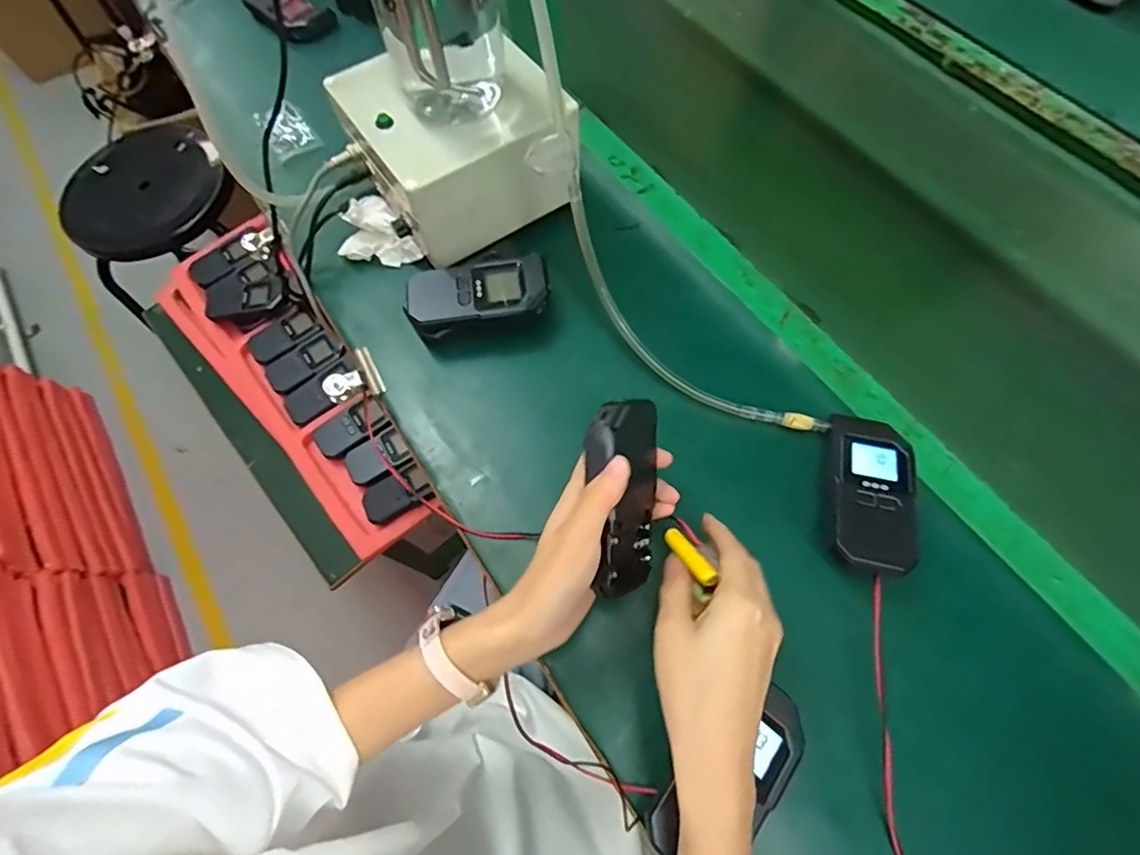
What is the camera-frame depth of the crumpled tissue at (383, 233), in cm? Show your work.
Edge pixels: (337, 253), (422, 253)
Real size parallel to the image plane ≈ 7.9 cm
Size in the image = 422 - 337 = 85 px
Focal length ≈ 530 px
Depth = focal length · real size / size in the image = 530 · 7.9 / 85 = 49.3 cm
